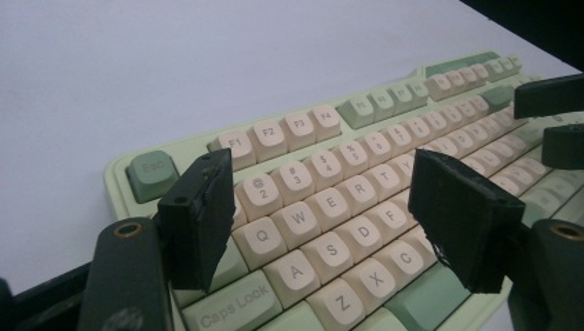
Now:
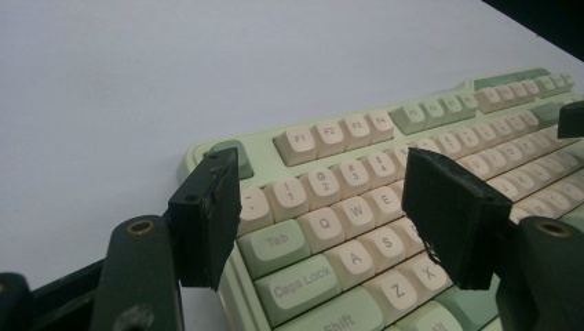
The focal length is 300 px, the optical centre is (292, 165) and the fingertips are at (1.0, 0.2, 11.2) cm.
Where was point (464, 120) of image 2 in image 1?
[416, 109]
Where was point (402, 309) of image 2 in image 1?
[347, 323]
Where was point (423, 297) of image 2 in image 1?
[370, 306]
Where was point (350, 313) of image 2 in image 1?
out of view
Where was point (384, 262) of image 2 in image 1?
[330, 271]
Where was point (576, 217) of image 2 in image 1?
[539, 189]
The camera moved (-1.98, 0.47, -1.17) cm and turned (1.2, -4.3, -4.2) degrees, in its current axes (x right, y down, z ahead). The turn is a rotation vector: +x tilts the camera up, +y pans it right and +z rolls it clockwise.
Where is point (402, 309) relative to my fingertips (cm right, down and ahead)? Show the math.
Same point in image 1: (347, 323)
Lens distortion: small
Corrected for the turn = (347, 323) rotated by (-1.2, 4.3, 4.2) degrees = (359, 338)
Shift in x = 359 - 402 = -43 px
Pixels from centre = 359 - 292 = 67 px
Depth = (focal length × move right - pixels from centre × move ahead) / shift = (300 × (-1.98) - 67 × (-1.17)) / (-43) = (-594 - (-78.39)) / (-43) = -515.61 / (-43) = 12.0 cm
Right of the camera = (x - centre x) × depth / focal length = (402 - 292) × 12.0 / 300 = 4.4 cm
Down from the camera = (y - centre y) × depth / focal length = (309 - 165) × 12.0 / 300 = 5.8 cm
From the fingertips = (right, down, depth) - fingertips = (4.4, 5.8, 12.0) - (1.0, 0.2, 11.2) = (3.4, 5.6, 0.8) cm
Would closing now pinch that exact spot? no
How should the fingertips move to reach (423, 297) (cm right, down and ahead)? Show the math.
Same point in image 1: (370, 306)
Lens distortion: small
Corrected for the turn = (370, 306) rotated by (-1.2, 4.3, 4.2) degrees = (384, 323)
Shift in x = 384 - 423 = -39 px
Pixels from centre = 384 - 292 = 92 px
Depth = (focal length × move right - pixels from centre × move ahead) / shift = (300 × (-1.98) - 92 × (-1.17)) / (-39) = (-594 - (-107.64)) / (-39) = -486.36 / (-39) = 12.5 cm
Right of the camera = (x - centre x) × depth / focal length = (423 - 292) × 12.5 / 300 = 5.5 cm
Down from the camera = (y - centre y) × depth / focal length = (297 - 165) × 12.5 / 300 = 5.5 cm
From the fingertips = (right, down, depth) - fingertips = (5.5, 5.5, 12.5) - (1.0, 0.2, 11.2) = (4.5, 5.3, 1.3) cm
Would closing now pinch that exact spot? no
